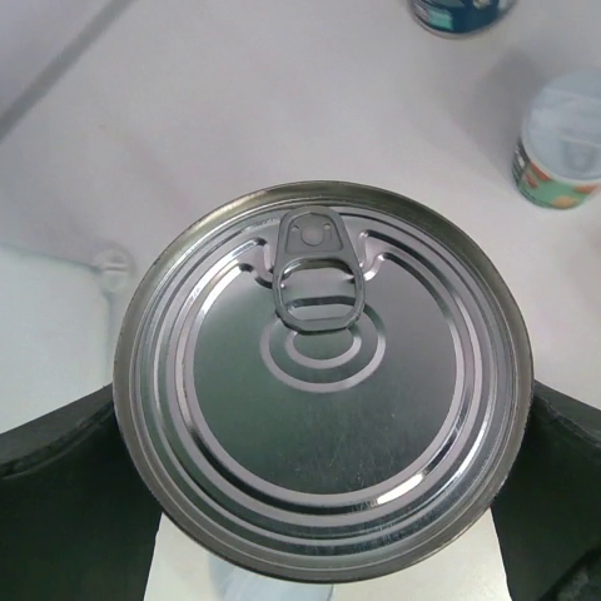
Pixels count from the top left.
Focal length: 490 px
camera depth of the can located at (322, 385) - 9 cm
true width of the can located at (322, 385) - 8 cm
